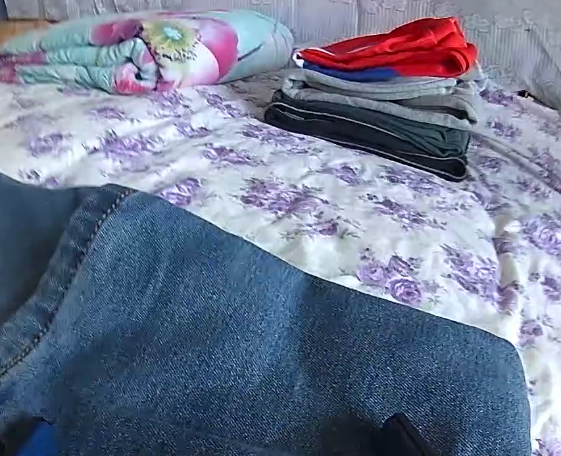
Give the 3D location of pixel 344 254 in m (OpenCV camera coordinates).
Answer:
(0.038, 0.015, 0.243)

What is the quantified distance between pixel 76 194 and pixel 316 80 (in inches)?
14.06

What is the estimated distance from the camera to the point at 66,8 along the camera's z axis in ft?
2.94

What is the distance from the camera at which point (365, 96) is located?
467 millimetres

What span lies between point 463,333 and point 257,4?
0.86m

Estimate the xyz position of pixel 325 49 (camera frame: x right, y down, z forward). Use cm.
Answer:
(7.4, -27.1, 56.8)

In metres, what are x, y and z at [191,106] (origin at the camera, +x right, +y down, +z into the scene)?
(-0.106, -0.155, 0.487)

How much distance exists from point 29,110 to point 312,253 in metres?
0.40

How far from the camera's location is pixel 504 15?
59.7cm

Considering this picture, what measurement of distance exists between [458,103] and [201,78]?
0.35 metres

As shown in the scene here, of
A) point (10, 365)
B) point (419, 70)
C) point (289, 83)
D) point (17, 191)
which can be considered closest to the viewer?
point (10, 365)

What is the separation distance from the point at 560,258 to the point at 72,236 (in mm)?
406

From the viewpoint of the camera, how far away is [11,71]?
1.894 ft

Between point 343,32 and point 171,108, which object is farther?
point 343,32

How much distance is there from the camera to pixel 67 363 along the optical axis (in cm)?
10.4

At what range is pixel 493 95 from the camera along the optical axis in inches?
24.96

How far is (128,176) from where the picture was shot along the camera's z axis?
0.30m

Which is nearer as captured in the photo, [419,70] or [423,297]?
[423,297]

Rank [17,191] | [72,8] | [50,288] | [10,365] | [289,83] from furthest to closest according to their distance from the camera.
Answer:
1. [72,8]
2. [289,83]
3. [17,191]
4. [50,288]
5. [10,365]

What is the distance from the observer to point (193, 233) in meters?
0.15

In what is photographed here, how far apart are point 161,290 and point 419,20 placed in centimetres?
55.0

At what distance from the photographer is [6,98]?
18.25 inches

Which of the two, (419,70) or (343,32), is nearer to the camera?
(419,70)
